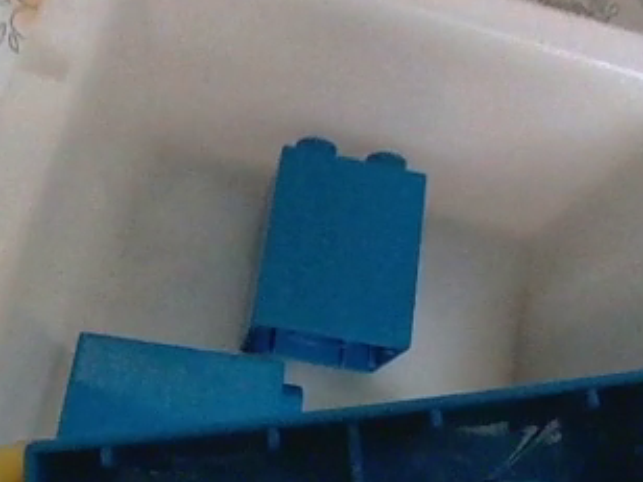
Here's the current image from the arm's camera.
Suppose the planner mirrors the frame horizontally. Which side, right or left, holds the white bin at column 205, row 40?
right
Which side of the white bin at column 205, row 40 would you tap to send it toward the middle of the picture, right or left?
left
